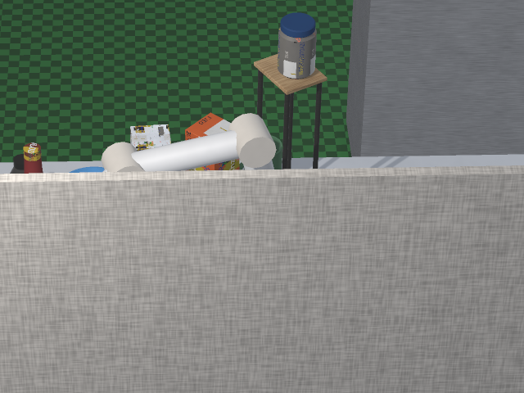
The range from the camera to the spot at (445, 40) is 4.59 metres.
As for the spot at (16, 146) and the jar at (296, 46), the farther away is the spot at (16, 146).
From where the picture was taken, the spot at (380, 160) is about 3.84 metres away.
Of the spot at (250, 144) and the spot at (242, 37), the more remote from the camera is the spot at (242, 37).
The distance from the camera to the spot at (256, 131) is 3.33 metres.
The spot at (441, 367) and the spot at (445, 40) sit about 1.51 metres from each other.
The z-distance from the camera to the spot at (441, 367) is 3.22 metres.
